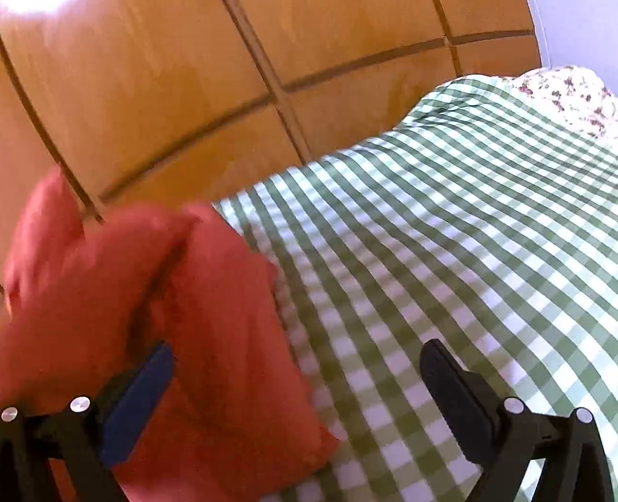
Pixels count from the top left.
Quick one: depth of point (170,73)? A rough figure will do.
389 mm

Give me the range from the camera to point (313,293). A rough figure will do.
249 mm

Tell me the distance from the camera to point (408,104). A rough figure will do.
536 mm

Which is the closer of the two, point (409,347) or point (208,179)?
point (409,347)

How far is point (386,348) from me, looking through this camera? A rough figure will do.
184 mm

